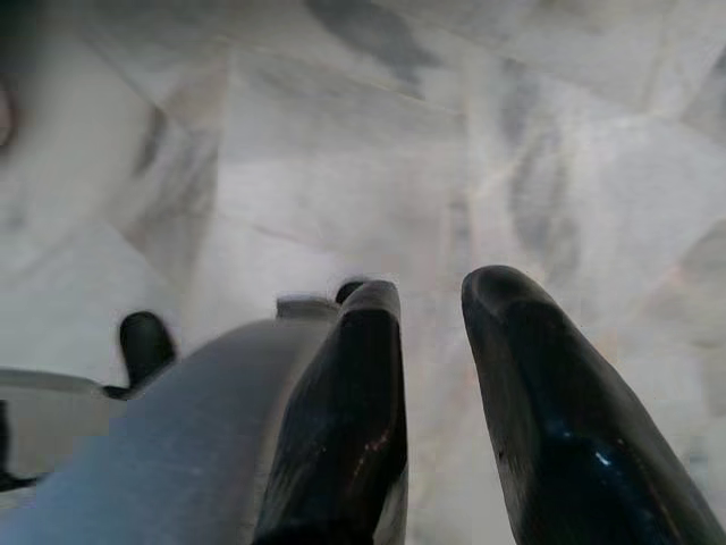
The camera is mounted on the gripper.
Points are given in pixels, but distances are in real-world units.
<question>dist the point at x=298, y=152 to the point at x=429, y=438? Use a full sentence.</question>
<answer>The point at x=298, y=152 and the point at x=429, y=438 sit about 17 inches from each other.</answer>
<question>Is the camera more than 12 inches away from the point at x=389, y=43?</question>
<answer>Yes.</answer>
<question>Tell me the distance from the viewpoint to the point at x=49, y=236. Use a full sentence.</question>
<answer>The picture puts the point at x=49, y=236 at a depth of 24 inches.</answer>
<question>Give me the depth of the point at x=298, y=152. Use a full sentence.</question>
<answer>From the lens, the point at x=298, y=152 is about 24 inches away.</answer>
<question>What's the z-distance of the point at x=482, y=114 from the camera? Use a full sentence.</question>
<answer>The z-distance from the camera to the point at x=482, y=114 is 24 inches.</answer>
